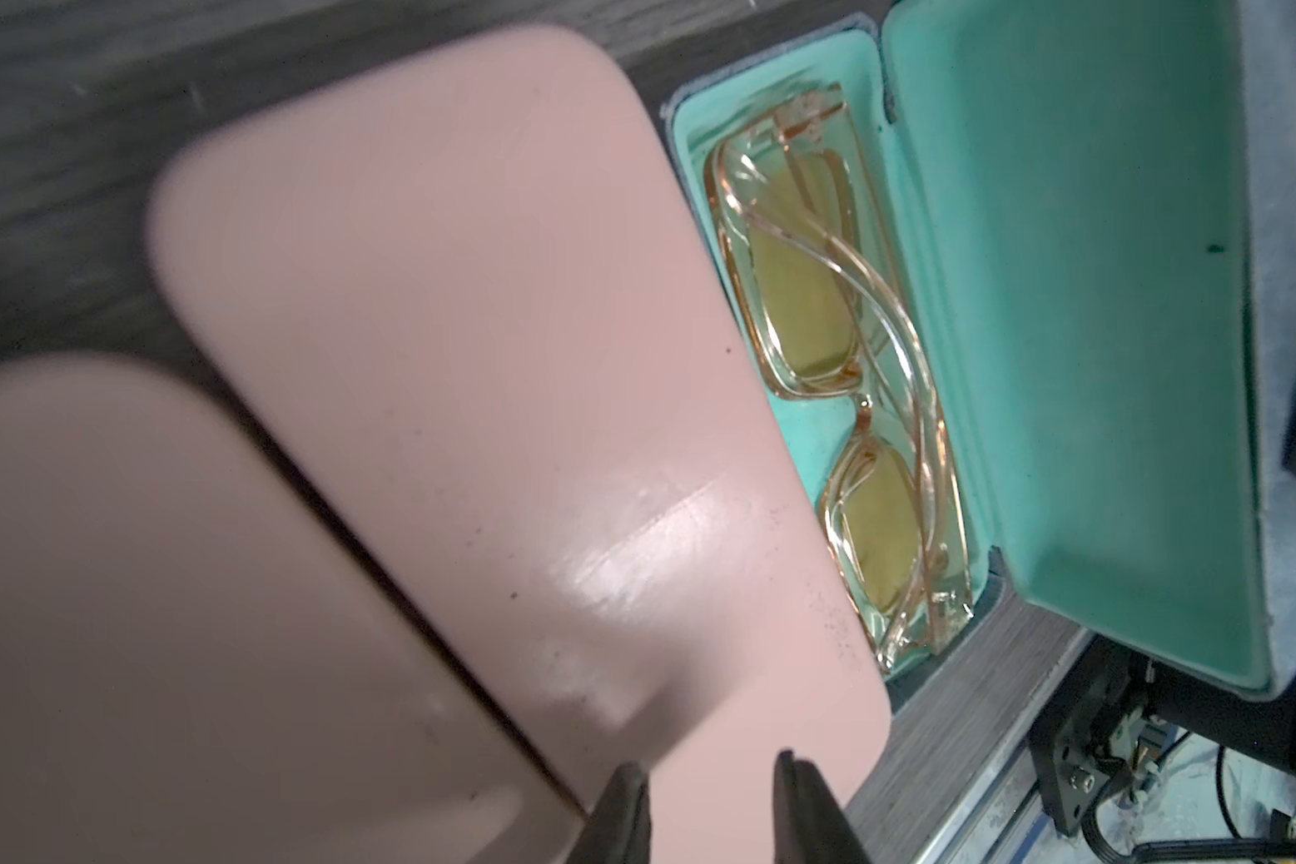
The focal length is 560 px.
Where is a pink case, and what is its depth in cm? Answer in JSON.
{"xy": [433, 265], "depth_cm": 7.1}
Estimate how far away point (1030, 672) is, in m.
0.24
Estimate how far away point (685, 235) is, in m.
0.09
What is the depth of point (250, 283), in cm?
6.2
